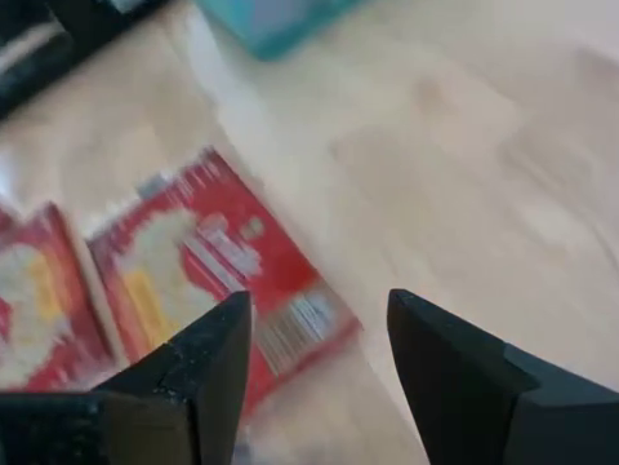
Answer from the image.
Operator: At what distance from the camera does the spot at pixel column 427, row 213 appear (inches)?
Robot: 8 inches
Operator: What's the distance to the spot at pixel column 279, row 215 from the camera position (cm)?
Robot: 24 centimeters
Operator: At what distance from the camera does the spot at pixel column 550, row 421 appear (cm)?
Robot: 5 centimeters
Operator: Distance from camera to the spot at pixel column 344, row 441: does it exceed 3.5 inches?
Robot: yes
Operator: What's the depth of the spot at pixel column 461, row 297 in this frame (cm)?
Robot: 19 centimeters
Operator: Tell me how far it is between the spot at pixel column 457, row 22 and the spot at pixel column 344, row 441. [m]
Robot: 0.26 meters
